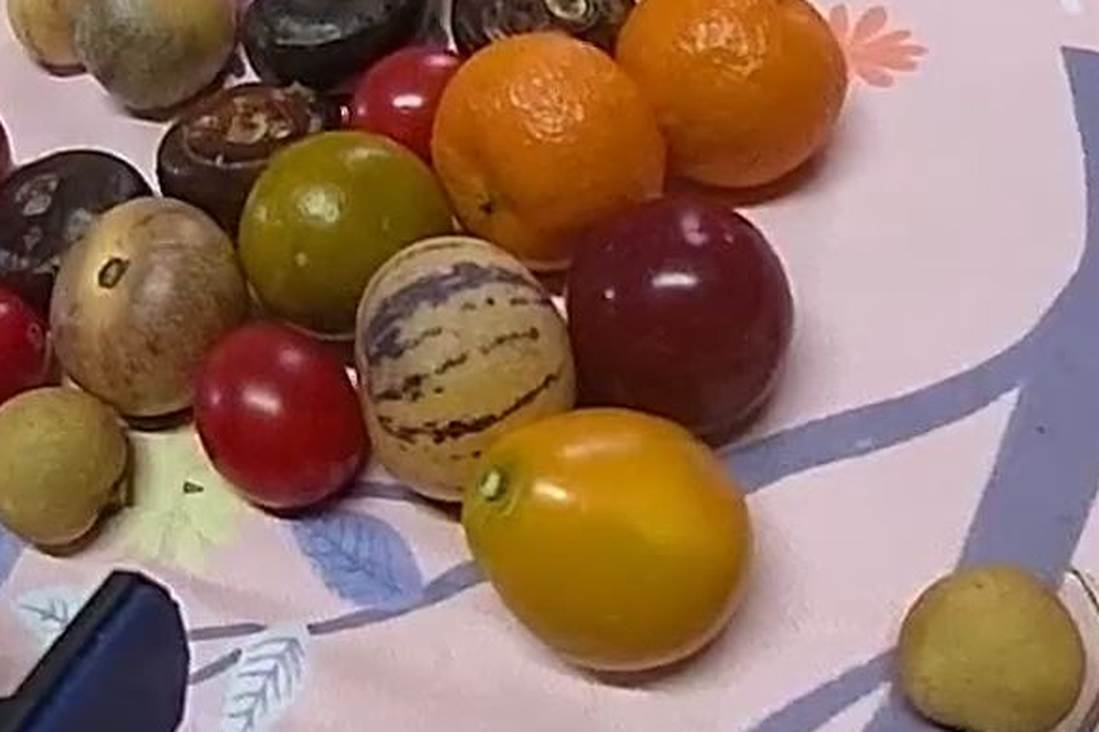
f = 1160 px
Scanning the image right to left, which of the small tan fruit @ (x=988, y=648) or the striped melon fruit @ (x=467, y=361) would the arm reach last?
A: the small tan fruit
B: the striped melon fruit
B
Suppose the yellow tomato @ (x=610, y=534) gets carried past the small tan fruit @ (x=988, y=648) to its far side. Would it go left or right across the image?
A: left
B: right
B
